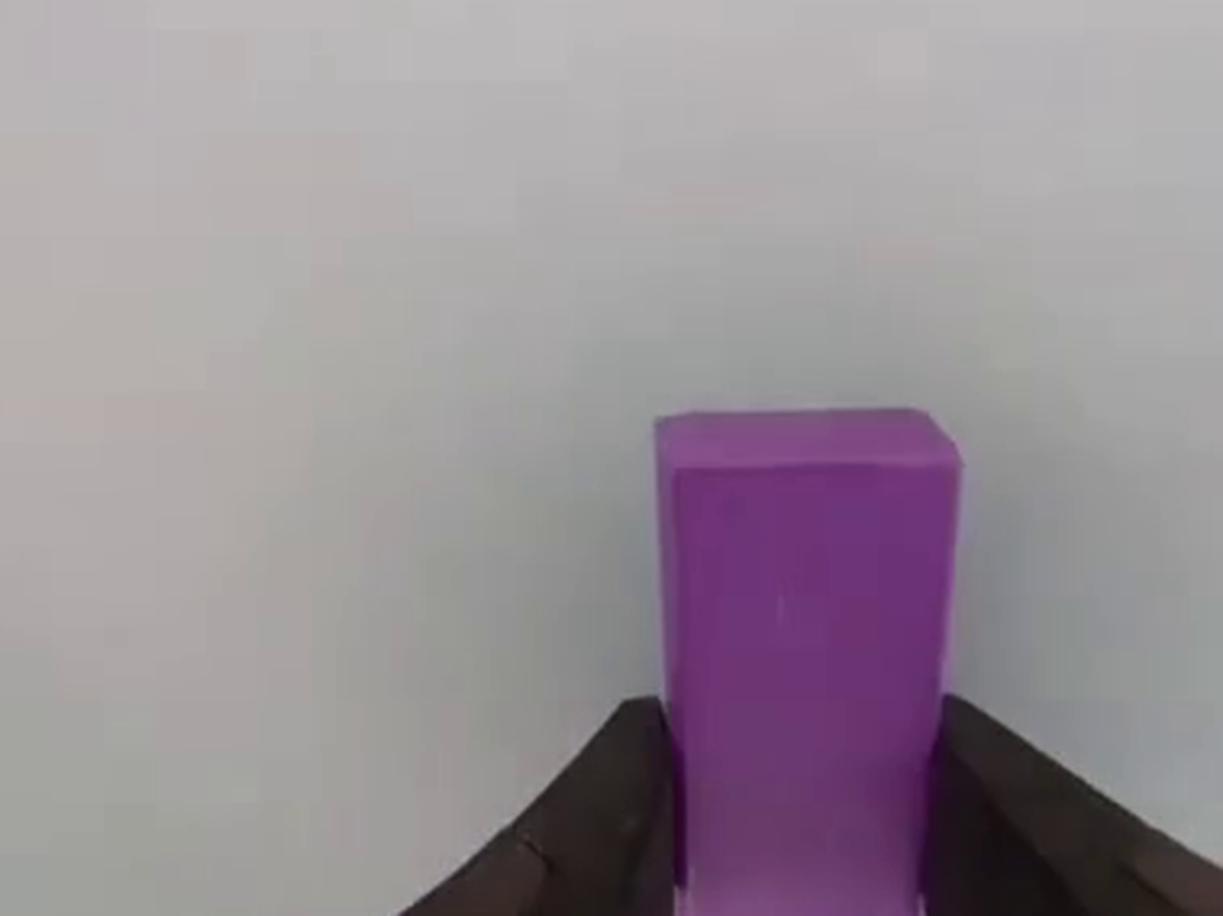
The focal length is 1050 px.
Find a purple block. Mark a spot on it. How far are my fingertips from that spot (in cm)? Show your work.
Where the fingertips would meet: at (775, 740), depth ~ 10.9 cm
Purple block: at (805, 495), depth ~ 8.1 cm
Forward = object depth - fingertip depth = 8.1 - 10.9 = -2.8 cm
Right of the fingertips ~ 0.0 cm
Down from the fingertips ~ -2.4 cm
Straight-line distance = sqrt(forward**2 + right**2 + down**2) = sqrt((-2.8)**2 + 0.0**2 + (-2.4)**2) = 3.7 cm
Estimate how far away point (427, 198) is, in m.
0.106
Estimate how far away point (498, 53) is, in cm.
10.3
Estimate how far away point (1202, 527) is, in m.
0.111
